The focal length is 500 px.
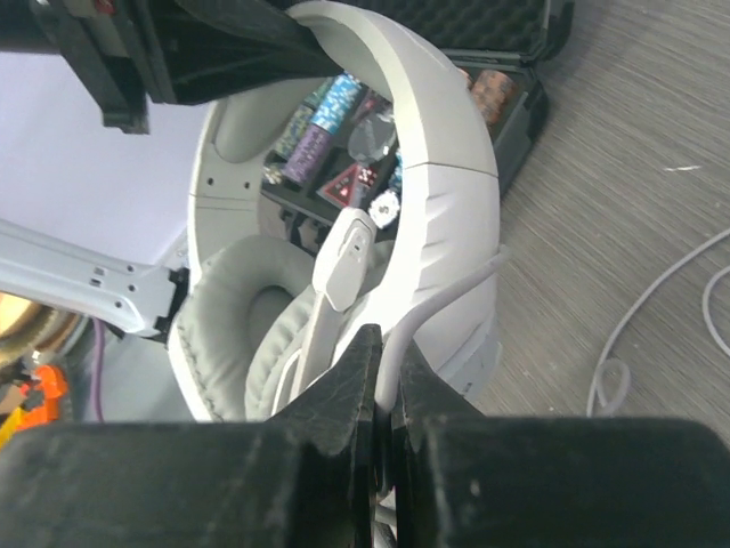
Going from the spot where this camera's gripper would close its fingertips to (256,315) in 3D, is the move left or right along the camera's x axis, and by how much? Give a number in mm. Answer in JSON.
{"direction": "left", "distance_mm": 58}

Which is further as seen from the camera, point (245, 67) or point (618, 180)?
point (618, 180)

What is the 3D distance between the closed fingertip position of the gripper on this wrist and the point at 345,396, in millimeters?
59

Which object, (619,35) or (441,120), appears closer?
(441,120)

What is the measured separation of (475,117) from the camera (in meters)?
0.162

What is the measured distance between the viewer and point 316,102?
0.614m

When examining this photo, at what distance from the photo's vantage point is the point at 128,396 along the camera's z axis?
754 millimetres

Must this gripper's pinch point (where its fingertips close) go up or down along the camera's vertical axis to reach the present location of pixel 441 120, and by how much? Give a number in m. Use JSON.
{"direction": "up", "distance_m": 0.067}

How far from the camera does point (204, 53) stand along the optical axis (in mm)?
195

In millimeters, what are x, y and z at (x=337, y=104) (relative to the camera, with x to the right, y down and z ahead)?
(-32, -199, 584)

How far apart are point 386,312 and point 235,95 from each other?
0.132m

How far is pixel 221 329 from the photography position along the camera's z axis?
22.6cm

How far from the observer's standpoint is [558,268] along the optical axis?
409 mm

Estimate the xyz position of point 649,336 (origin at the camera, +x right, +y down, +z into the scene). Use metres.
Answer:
(0.208, 0.045, 0.346)

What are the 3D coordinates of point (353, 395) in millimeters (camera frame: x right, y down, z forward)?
(-2, 23, 92)

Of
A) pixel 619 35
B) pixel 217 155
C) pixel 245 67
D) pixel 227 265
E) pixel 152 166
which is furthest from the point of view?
pixel 152 166

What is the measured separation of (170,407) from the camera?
2.224 feet

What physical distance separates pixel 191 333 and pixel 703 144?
1.293 ft

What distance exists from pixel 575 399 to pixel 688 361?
0.082 meters

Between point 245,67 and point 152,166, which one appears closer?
point 245,67

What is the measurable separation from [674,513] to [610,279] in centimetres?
39.0

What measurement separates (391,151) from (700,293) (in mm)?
306

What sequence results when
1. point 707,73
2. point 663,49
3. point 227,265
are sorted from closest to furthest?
1. point 227,265
2. point 707,73
3. point 663,49

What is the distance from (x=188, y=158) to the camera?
0.758m

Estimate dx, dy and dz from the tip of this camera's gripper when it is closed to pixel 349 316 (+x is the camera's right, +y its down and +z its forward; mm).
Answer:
(-11, -6, 10)

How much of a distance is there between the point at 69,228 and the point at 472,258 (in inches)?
29.70

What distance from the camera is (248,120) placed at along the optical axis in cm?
25.5
